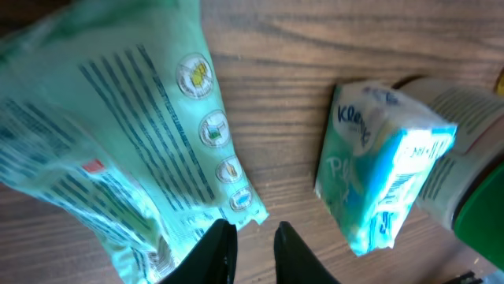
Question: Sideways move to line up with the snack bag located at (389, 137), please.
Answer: 5.2 centimetres to the right to line up with the snack bag located at (389, 137).

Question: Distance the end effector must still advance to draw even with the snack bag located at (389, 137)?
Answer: 1.6 centimetres forward.

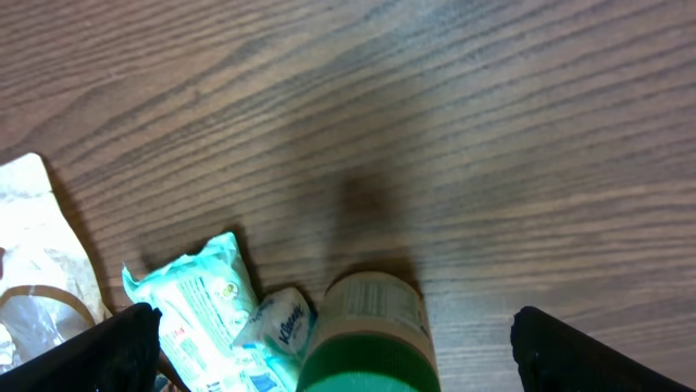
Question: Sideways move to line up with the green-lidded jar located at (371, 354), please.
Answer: 1.1 centimetres to the right to line up with the green-lidded jar located at (371, 354).

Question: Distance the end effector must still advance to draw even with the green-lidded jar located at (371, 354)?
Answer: 3.3 centimetres forward.

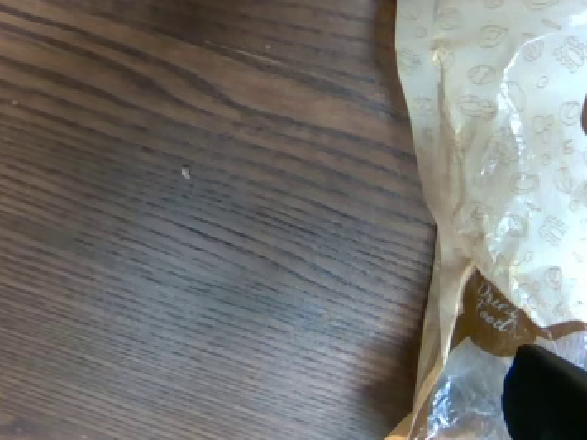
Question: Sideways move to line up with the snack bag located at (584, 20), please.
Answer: 7.2 centimetres to the right to line up with the snack bag located at (584, 20).

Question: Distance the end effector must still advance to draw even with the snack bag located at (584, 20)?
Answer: 4.4 centimetres forward.

